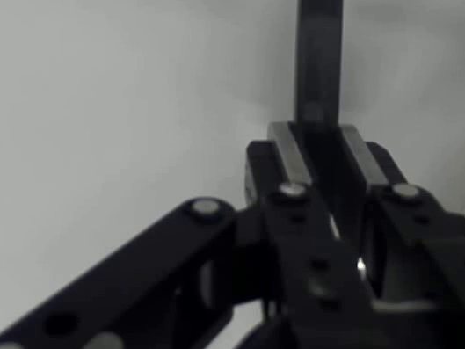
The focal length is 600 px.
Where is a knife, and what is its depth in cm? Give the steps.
Pixel: (320, 25)
Edges: (296, 23), (342, 25)
Size in pixels = √((342 − 296)² + (25 − 23)²) = 46 px
Real size ≈ 1.2 cm
Depth = focal length × real size ÷ size in pixels = 600 × 1.2 ÷ 46 = 15.7 cm
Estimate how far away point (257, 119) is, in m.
0.18
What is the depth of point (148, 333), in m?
0.10
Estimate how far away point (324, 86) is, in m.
0.16
